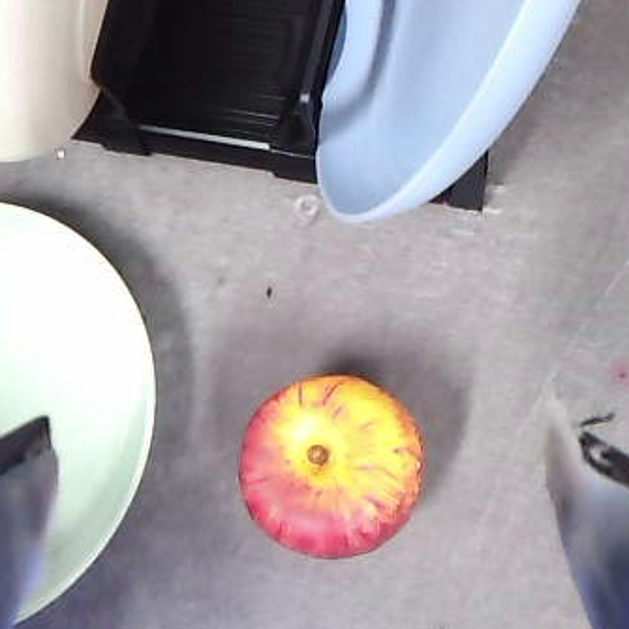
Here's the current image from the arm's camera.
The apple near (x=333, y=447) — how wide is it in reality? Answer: 68 millimetres
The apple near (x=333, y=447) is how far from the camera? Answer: 314 millimetres
